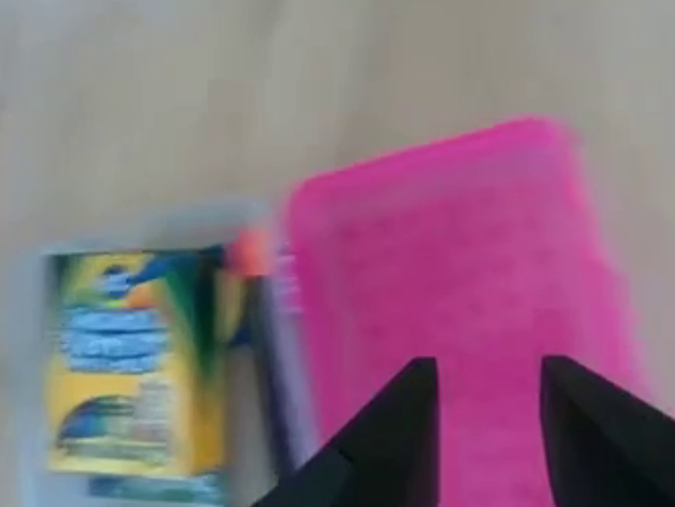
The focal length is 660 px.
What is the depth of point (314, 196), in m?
0.306
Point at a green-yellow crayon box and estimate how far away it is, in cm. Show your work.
Position in the image: (135, 363)
Edge pixels: (135, 253), (135, 475)
Size in pixels = 475 - 253 = 222 px
Physical size ≈ 9.4 cm
Depth = focal length · physical size / size in pixels = 660 · 9.4 / 222 = 27.9 cm
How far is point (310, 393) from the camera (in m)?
0.290
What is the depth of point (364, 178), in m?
0.302
